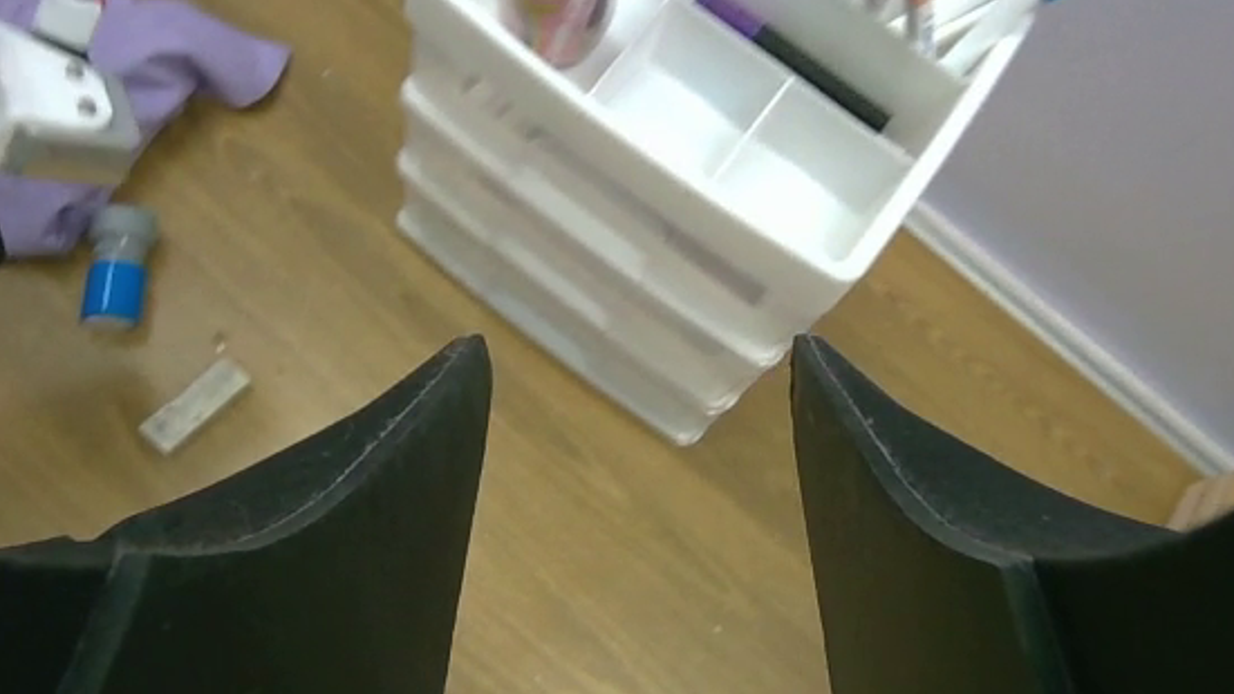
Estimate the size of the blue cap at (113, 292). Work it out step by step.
True size ≈ 3.5 cm
Edges: (109, 324), (118, 260)
Size in pixels = √((118 - 109)² + (324 - 260)²) = 65 px
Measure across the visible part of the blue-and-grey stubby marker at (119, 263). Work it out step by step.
True size ≈ 6.8 cm
Edges: (112, 328), (126, 206)
Size in pixels = √((126 - 112)² + (328 - 206)²) = 123 px
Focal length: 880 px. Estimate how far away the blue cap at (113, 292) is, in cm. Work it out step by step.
Depth = focal length × true size / size in pixels = 880 × 3.5 / 65 = 47.4 cm
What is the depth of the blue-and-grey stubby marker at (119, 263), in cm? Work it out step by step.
Depth = focal length × true size / size in pixels = 880 × 6.8 / 123 = 48.7 cm
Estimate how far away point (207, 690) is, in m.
0.061
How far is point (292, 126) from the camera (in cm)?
57.1
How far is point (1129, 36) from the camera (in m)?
0.524
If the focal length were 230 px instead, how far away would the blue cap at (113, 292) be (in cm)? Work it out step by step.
Depth = focal length × true size / size in pixels = 230 × 3.5 / 65 = 12.4 cm
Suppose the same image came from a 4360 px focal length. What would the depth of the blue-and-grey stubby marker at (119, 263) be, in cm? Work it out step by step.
Depth = focal length × true size / size in pixels = 4360 × 6.8 / 123 = 241.0 cm
